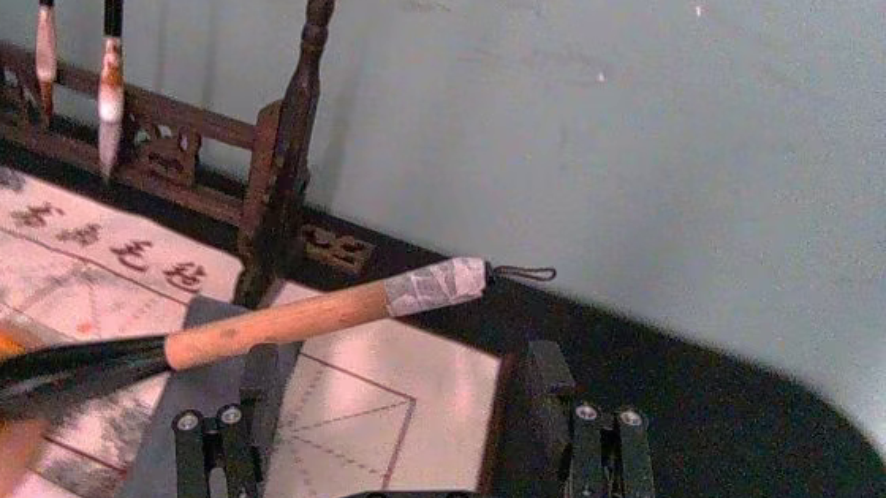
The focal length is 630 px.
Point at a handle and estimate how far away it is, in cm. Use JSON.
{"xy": [454, 282], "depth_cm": 20.3}
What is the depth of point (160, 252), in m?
0.380
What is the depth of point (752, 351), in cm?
42.3
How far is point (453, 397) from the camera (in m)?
0.328
